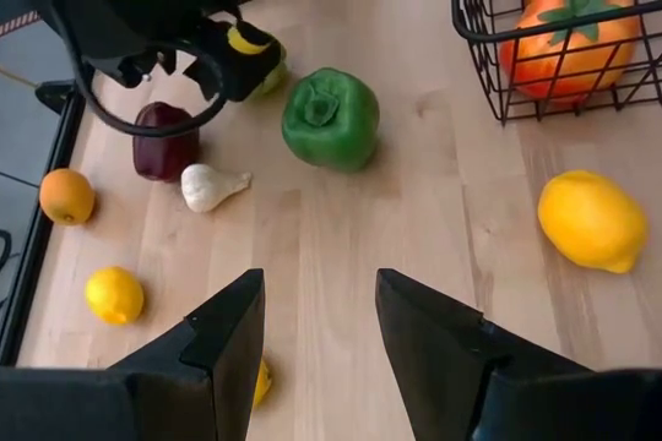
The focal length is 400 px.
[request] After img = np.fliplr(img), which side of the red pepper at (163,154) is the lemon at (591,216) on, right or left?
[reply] left
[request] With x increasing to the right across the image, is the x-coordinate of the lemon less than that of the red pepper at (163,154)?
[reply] no
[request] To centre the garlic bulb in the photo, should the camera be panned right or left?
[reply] left
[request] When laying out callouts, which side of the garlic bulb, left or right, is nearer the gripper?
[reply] right
